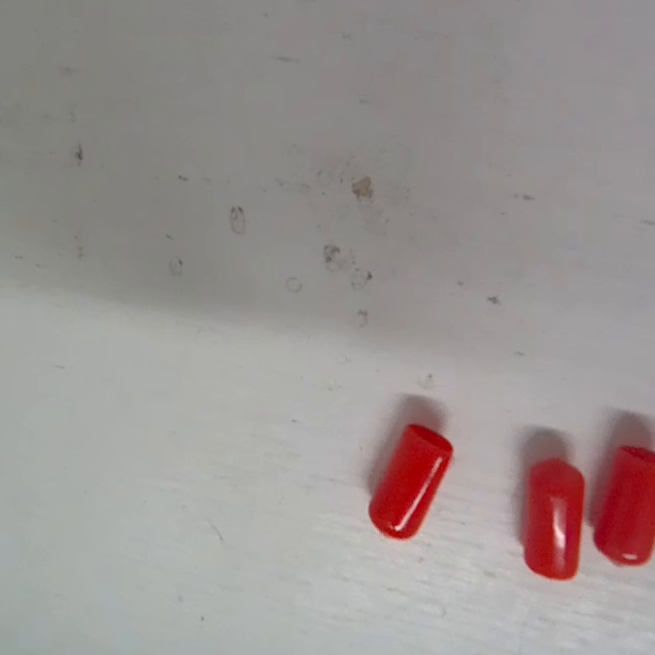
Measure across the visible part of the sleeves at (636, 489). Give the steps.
Actual size ~ 2.4 cm
Endpoints: (617, 564), (648, 449)
Size in the image = sqrt((648 - 617)**2 + (564 - 449)**2) = 119 px
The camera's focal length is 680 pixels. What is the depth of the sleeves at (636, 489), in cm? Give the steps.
Distance = focal length * actual size / size in the image = 680 * 2.4 / 119 = 13.7 cm
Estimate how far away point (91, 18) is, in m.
0.14
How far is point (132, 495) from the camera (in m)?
0.16
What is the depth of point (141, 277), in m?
0.15
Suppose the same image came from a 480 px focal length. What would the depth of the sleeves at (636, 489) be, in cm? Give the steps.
Distance = focal length * actual size / size in the image = 480 * 2.4 / 119 = 9.7 cm
